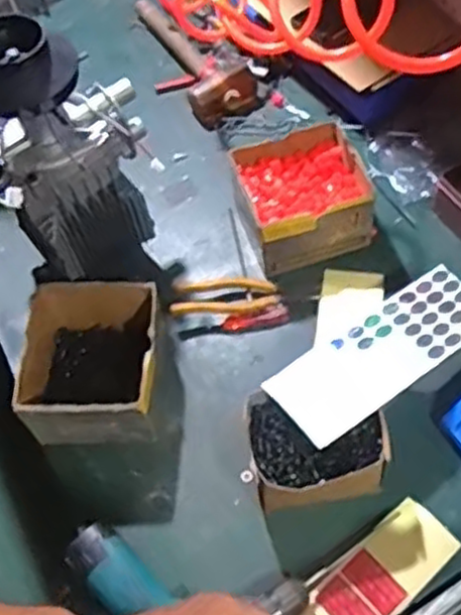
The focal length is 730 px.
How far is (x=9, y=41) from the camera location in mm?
733

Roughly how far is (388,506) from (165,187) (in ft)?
1.737

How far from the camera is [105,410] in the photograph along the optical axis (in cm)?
74.9

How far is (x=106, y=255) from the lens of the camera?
2.985 ft

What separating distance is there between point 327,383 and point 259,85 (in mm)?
546

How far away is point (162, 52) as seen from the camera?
1.145 metres

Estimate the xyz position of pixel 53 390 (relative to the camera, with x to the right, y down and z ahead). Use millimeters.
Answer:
(-196, 94, 850)

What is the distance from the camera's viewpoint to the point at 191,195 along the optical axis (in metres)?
1.018

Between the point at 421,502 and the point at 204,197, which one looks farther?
the point at 204,197

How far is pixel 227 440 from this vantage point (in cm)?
82.1

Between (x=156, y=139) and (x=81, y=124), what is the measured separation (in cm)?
30.1

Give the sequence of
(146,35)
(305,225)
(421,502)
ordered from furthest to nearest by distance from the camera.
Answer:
1. (146,35)
2. (305,225)
3. (421,502)

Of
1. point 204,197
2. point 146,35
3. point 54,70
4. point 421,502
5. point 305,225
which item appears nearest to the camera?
point 54,70

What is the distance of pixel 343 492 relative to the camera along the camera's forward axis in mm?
775

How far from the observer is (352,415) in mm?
721

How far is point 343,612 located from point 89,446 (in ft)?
1.071

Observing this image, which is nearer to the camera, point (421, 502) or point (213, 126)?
point (421, 502)

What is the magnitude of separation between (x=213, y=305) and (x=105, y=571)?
1.094 ft

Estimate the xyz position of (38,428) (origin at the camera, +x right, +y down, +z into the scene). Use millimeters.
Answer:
(-201, 129, 801)

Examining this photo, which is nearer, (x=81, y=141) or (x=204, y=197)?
(x=81, y=141)

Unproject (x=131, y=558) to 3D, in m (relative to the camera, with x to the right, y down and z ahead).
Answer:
(-0.096, 0.248, 0.732)

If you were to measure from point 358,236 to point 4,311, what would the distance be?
457 mm

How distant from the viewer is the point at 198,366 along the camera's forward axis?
875 millimetres
